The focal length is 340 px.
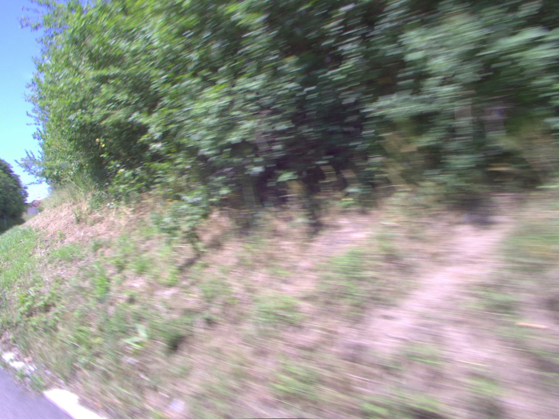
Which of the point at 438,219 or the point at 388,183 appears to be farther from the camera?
the point at 388,183

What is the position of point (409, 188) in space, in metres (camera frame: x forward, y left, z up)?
(3.19, -1.20, 0.18)

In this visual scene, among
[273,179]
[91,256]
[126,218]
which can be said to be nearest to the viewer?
[273,179]

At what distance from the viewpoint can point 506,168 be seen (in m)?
2.94

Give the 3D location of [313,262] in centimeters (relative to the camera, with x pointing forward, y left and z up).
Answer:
(297, -30, -44)

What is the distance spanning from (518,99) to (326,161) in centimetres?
179

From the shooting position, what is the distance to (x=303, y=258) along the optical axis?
307 centimetres

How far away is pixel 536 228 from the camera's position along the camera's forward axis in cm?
209

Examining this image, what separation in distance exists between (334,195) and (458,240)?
1409mm

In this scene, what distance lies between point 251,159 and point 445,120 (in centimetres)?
192

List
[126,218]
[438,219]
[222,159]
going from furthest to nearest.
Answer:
[126,218], [222,159], [438,219]

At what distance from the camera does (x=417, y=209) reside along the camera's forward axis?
2816 mm

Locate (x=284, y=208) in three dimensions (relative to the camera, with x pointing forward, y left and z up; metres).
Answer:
(3.67, -0.06, 0.01)

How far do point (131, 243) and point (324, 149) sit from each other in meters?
3.00

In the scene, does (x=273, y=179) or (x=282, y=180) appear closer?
(x=282, y=180)

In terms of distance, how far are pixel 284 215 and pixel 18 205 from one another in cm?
7801

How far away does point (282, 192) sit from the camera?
160 inches

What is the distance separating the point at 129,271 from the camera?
166 inches

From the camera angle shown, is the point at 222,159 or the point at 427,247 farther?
the point at 222,159

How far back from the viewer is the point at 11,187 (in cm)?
6403

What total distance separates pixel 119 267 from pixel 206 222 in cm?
137

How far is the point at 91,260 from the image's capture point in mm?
5143

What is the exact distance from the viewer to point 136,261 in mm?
4164
